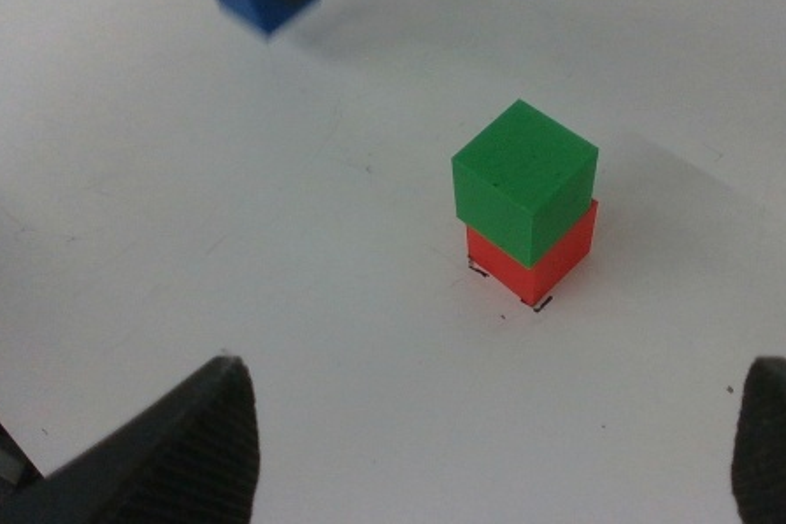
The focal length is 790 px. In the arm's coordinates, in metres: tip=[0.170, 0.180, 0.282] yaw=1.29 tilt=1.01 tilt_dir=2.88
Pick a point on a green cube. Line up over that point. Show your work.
Green cube: pixel (525, 167)
Going straight down, the gripper lands: below the image
Gap right in the image ≈ 0.021 m
Gap up in the image ≈ 0.198 m
Image right, in the arm's axes = (cos(yaw), sin(yaw)) = (cos(1.29), sin(1.29)) = (0.277, 0.961)
Image up, in the arm's axes = (-sin(yaw), cos(yaw)) = (-0.961, 0.277)
Move = gap right × image right + gap up × image up = 0.021 × (0.277, 0.961) + 0.198 × (-0.961, 0.277) = (-0.184, 0.075) m
Goal = tip + move = (0.170, 0.180) + (-0.184, 0.075) = (-0.014, 0.255) m
Length of the move = √((-0.184)² + 0.075²) = 0.199 m
Lined up to begin with (within 0.02 m)? 0.199 ≥ 0.02, so no
